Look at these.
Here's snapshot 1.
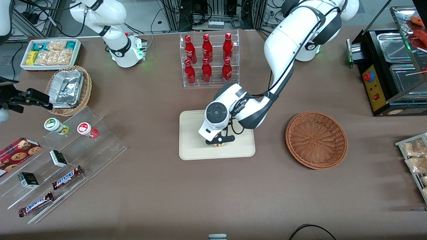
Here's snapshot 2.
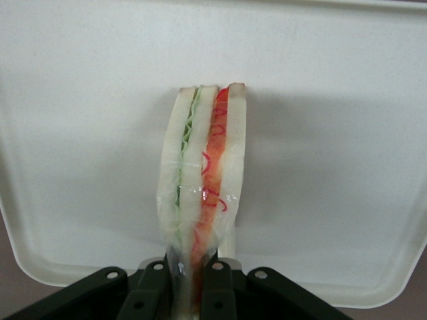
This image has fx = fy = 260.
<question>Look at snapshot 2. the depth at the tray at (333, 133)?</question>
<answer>about 204 mm</answer>
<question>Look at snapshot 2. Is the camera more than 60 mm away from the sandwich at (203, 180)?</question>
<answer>yes</answer>
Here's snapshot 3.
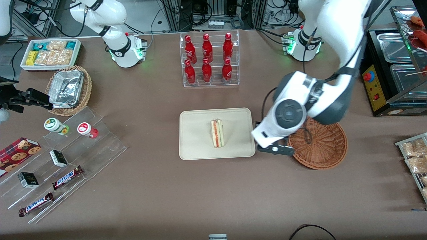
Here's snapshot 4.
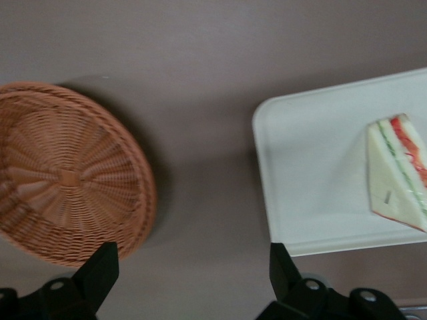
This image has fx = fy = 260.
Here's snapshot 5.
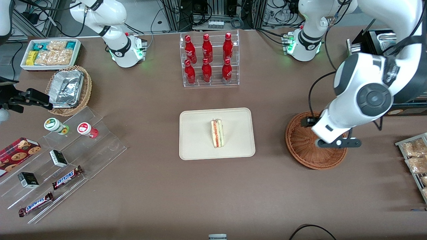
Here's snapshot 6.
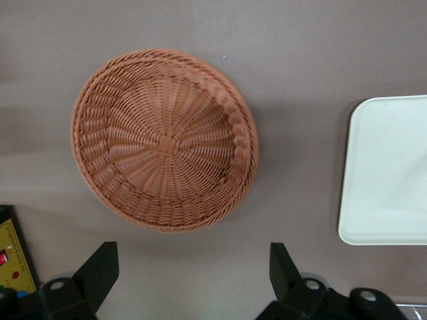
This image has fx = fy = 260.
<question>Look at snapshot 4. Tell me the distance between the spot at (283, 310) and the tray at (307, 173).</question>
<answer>about 327 mm</answer>
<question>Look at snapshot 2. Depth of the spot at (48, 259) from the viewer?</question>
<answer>about 262 mm</answer>
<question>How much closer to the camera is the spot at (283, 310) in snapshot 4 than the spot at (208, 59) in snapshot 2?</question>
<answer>102 mm</answer>
